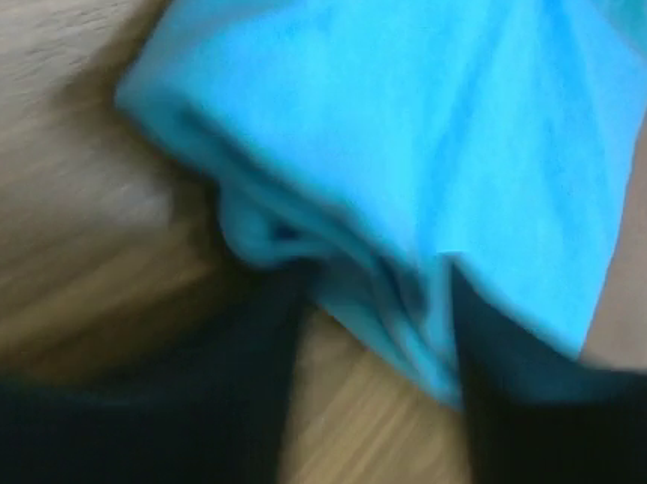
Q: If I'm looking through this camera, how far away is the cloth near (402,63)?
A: 16.0 cm
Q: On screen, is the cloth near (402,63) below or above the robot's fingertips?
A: above
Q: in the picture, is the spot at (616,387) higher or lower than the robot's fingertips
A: lower
